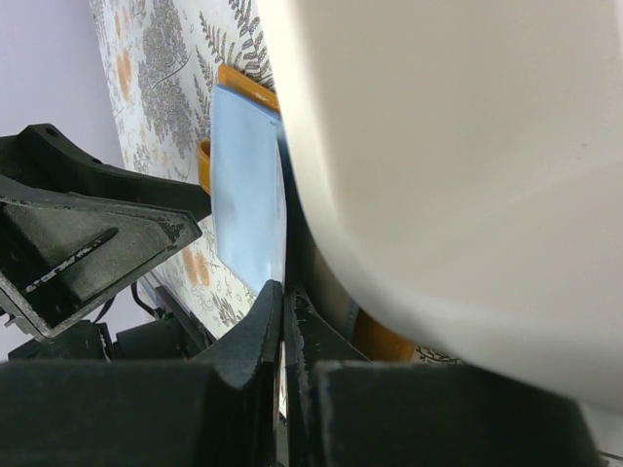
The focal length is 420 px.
### Where along the depth axis is the spot at (568, 194), counting from the camera?
About 8.3 centimeters from the camera.

### Where along the depth axis is the spot at (282, 224), counting from the camera?
About 15.9 centimeters from the camera.

### Where along the depth axis is the spot at (466, 71), counting from the camera?
About 9.6 centimeters from the camera.

### Where along the depth axis is the spot at (255, 326), counting from the camera?
About 9.8 centimeters from the camera.

### Where along the depth axis is the spot at (230, 116), counting from the camera?
About 18.4 centimeters from the camera.

### Where along the depth axis is the spot at (146, 117), counting from the camera?
About 37.2 centimeters from the camera.

### What's the camera depth reading for the spot at (156, 96)?
Depth: 32.8 centimeters.

